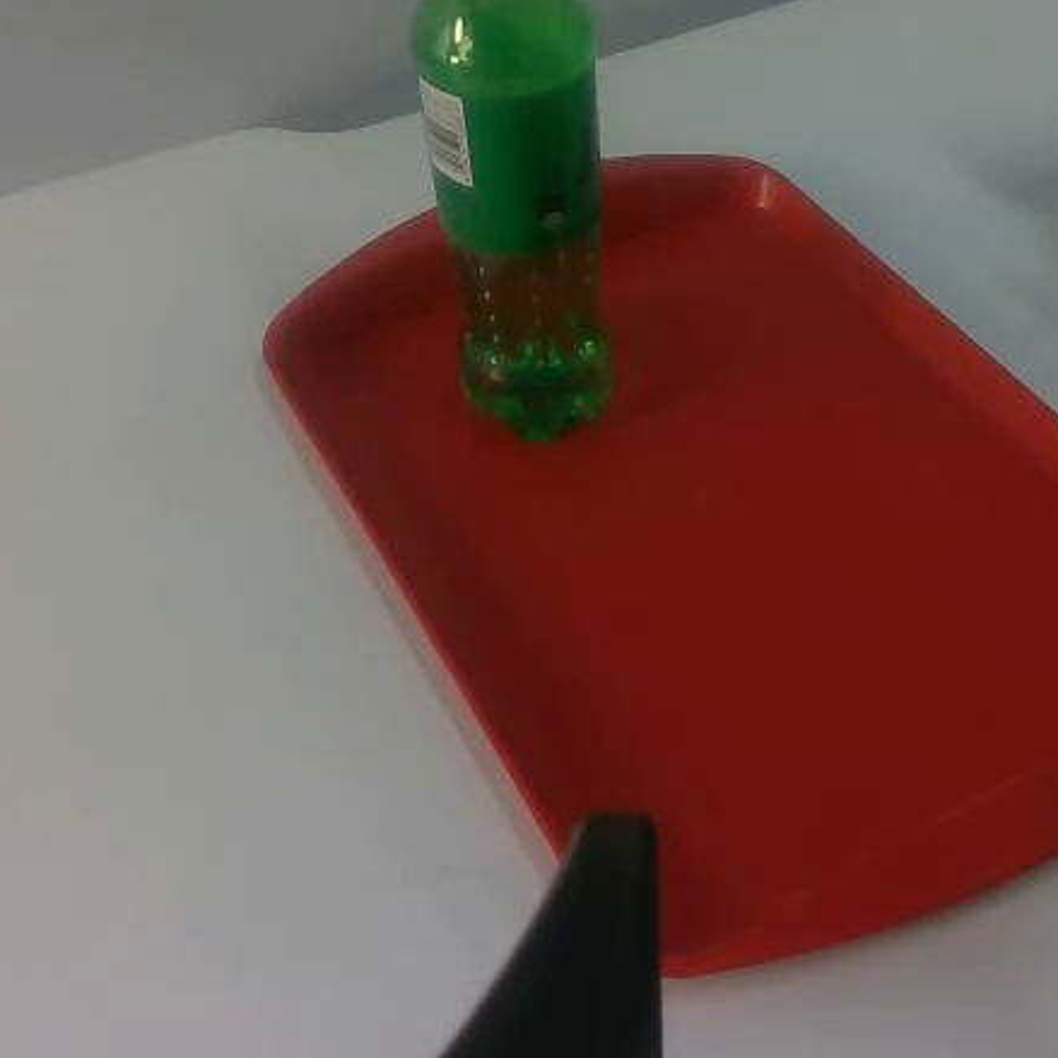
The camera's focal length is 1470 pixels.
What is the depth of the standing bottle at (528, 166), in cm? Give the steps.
Real span ~ 5.8 cm
Endpoints: (432, 179), (599, 158)
Apparent span = sqrt((599 - 432)**2 + (179 - 158)**2) = 168 px
Depth = focal length * real span / apparent span = 1470 * 5.8 / 168 = 50.8 cm
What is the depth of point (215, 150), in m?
0.75
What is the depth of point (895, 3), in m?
0.84
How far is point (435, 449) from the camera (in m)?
0.59
